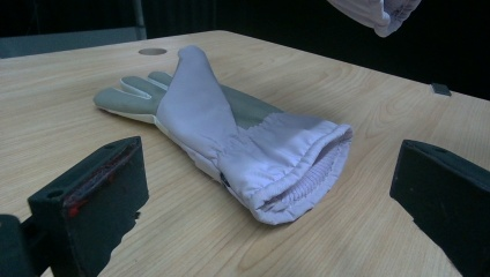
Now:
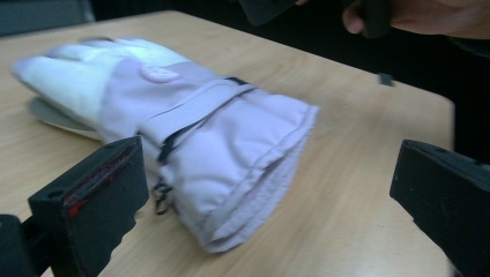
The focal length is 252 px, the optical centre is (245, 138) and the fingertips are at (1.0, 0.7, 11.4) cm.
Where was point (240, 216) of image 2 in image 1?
[289, 198]
